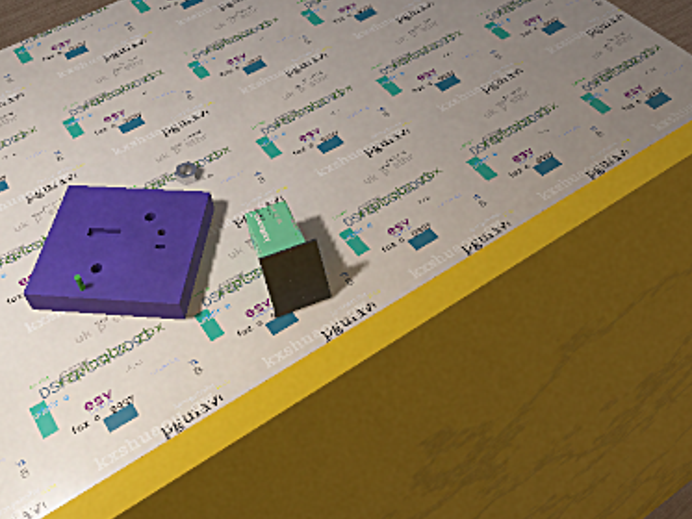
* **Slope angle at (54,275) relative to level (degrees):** 0
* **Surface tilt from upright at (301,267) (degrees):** 28
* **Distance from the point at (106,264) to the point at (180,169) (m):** 0.174
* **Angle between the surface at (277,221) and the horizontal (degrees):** 0
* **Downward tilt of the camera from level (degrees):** 53
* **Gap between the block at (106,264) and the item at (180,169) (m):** 0.035
